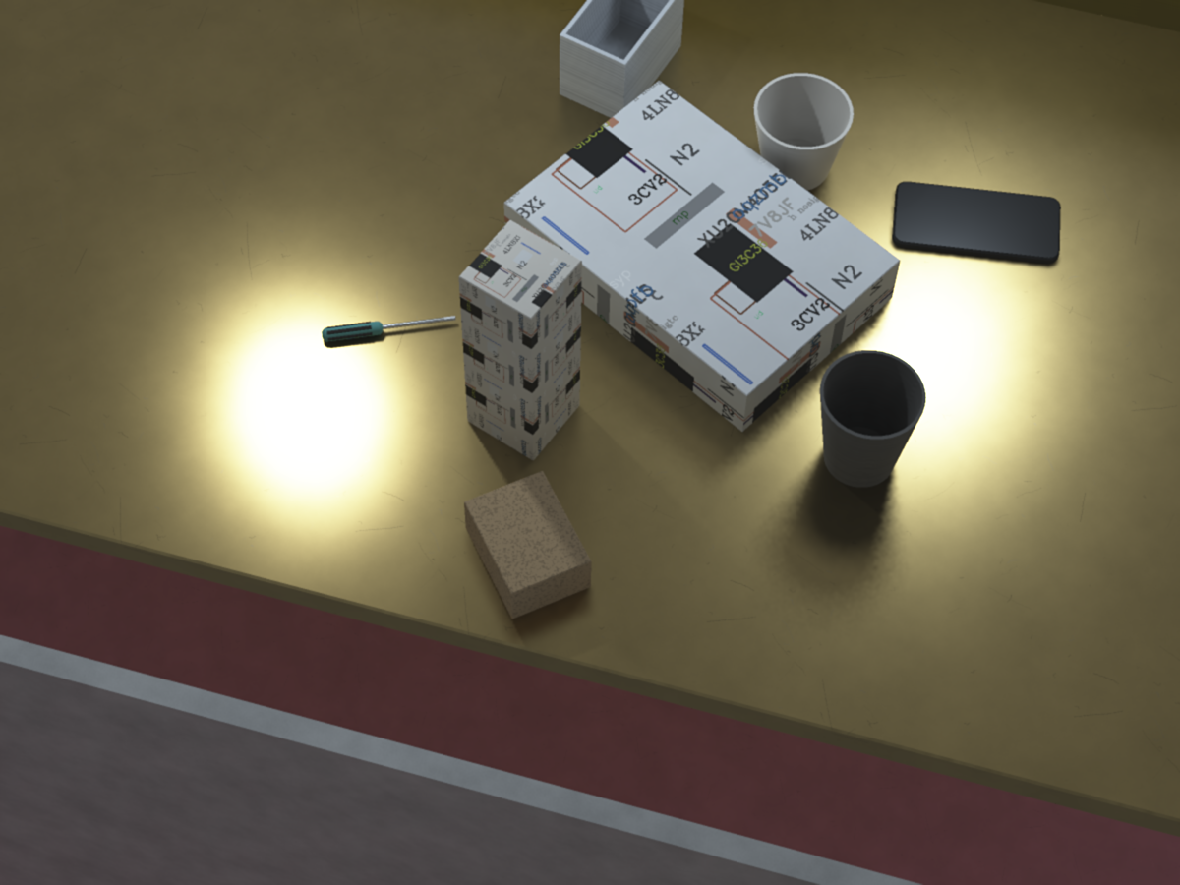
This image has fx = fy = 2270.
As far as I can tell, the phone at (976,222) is 2.06 m from the camera.
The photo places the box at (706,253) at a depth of 1.98 m.
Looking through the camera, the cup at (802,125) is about 2.11 m away.
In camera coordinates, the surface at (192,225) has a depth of 2.06 m.
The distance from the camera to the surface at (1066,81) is 2.17 m.
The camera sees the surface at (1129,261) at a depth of 2.05 m.
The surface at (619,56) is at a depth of 2.17 m.
